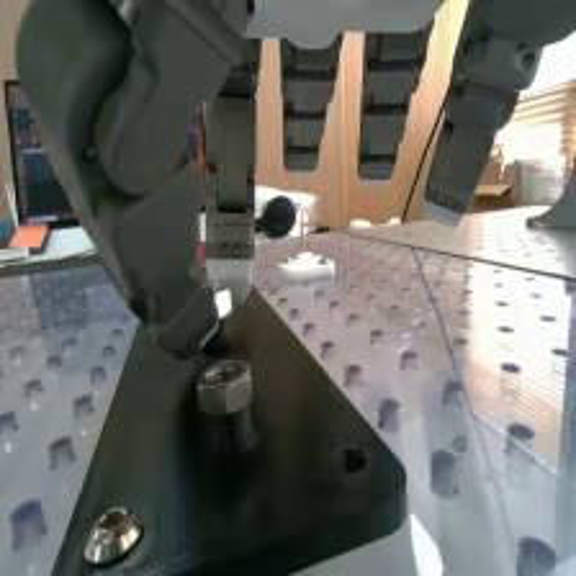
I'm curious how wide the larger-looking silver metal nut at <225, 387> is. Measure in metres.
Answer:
0.012 m.
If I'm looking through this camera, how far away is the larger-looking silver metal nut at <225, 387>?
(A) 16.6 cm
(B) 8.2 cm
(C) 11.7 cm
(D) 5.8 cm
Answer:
(B) 8.2 cm
